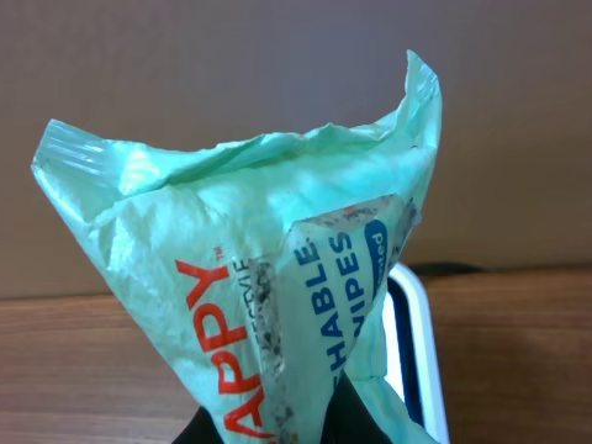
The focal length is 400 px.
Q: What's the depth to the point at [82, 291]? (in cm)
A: ~35 cm.
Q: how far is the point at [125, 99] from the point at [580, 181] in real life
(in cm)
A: ~22 cm.
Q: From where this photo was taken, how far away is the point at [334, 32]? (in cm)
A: ~15 cm.
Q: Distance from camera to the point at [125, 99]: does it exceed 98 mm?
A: Yes.
